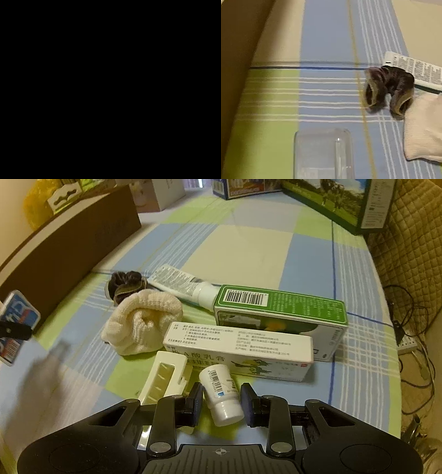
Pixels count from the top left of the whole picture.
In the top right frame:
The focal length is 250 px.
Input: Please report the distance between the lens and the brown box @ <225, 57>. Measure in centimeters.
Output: 20.4
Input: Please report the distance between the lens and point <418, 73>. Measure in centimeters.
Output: 30.8
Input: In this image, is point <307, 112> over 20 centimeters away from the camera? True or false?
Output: true
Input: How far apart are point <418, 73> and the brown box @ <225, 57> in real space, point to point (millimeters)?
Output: 225
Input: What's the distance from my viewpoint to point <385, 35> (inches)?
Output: 14.0
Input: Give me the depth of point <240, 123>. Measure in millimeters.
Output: 249
